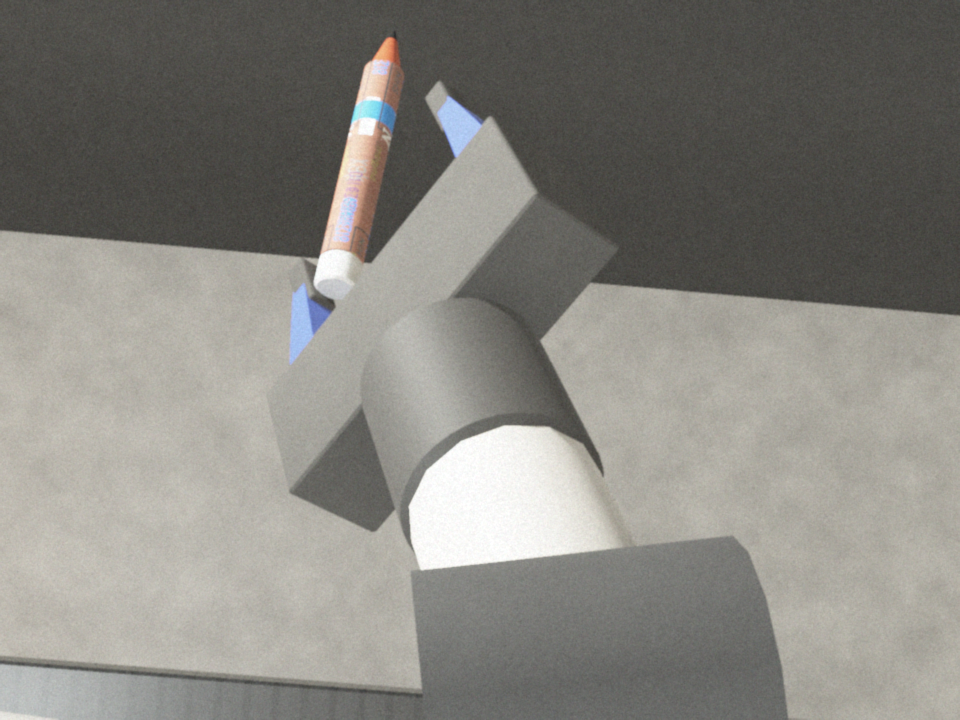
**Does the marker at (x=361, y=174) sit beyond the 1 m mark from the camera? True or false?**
false

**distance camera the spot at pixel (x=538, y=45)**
approx. 0.860 m

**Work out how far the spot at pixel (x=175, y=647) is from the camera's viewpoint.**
approx. 1.557 m

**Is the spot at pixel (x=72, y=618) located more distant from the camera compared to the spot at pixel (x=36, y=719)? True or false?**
true

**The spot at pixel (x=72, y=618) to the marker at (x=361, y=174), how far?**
approx. 1.125 m

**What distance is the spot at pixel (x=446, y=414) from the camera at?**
approx. 0.387 m

